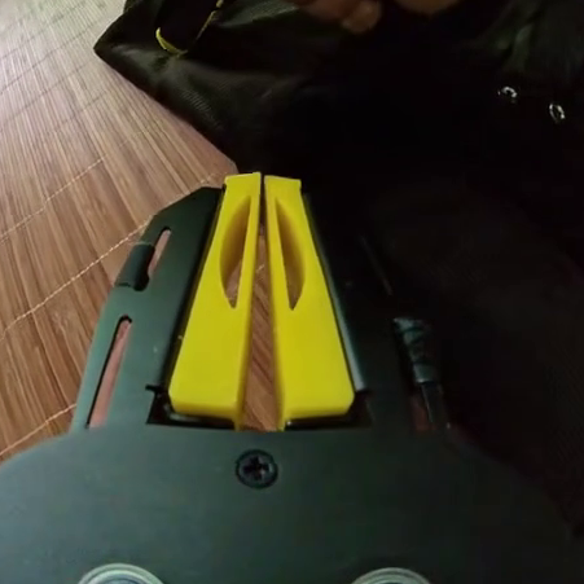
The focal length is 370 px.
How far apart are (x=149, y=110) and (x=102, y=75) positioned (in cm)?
9.7

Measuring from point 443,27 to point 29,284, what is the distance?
43.8 centimetres

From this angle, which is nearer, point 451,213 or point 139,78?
point 451,213

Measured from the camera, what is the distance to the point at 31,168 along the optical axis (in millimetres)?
304

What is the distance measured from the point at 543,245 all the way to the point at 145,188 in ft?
1.014

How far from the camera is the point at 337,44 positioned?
25.3cm

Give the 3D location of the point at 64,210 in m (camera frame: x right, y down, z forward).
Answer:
(-0.209, -0.064, 0.290)

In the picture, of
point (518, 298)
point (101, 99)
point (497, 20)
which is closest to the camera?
point (518, 298)

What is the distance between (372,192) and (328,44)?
5.30 inches

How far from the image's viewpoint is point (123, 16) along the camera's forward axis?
0.286m

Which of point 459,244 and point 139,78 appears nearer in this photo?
point 459,244

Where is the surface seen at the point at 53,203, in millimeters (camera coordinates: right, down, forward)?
(-224, -71, 292)

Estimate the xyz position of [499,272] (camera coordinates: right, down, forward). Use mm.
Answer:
(135, -6, 222)

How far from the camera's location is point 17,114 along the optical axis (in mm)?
324

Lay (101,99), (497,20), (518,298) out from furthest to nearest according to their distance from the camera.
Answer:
(101,99)
(497,20)
(518,298)

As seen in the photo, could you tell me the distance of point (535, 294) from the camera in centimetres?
21.5

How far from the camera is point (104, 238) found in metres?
0.280

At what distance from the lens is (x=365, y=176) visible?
250 mm

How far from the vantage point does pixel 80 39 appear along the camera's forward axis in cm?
34.0

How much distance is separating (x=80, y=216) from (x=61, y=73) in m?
0.219

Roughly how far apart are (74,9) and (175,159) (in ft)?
1.187

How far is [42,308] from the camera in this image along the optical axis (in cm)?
27.2

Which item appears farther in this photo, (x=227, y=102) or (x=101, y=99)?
(x=101, y=99)
